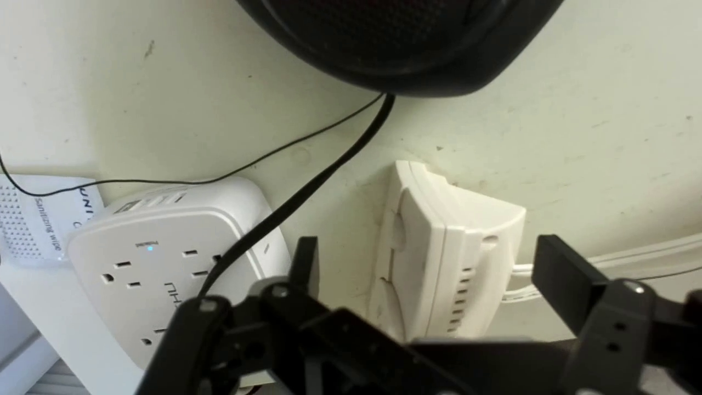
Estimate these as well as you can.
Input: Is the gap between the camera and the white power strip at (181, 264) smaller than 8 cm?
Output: no
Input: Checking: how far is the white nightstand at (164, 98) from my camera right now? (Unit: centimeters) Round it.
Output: 21 cm
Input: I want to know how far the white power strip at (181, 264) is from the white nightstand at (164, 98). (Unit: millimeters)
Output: 85 mm
